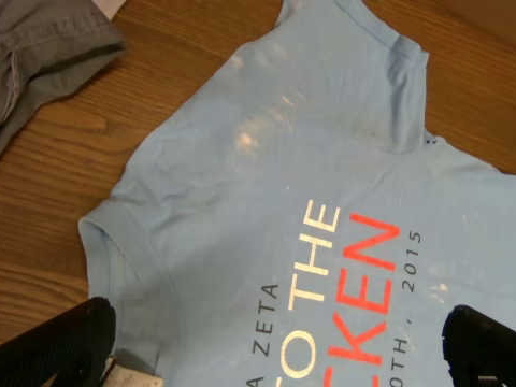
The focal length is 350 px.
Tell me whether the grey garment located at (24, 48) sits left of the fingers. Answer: yes
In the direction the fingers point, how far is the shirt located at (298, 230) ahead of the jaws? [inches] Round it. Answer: 8in
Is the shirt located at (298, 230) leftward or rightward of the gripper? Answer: right
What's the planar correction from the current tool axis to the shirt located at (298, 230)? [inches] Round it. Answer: right 1in; down 4in
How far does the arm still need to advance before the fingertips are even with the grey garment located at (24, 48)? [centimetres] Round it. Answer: 16cm
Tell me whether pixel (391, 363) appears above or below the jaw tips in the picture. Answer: below
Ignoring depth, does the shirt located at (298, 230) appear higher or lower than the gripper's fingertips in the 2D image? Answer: higher
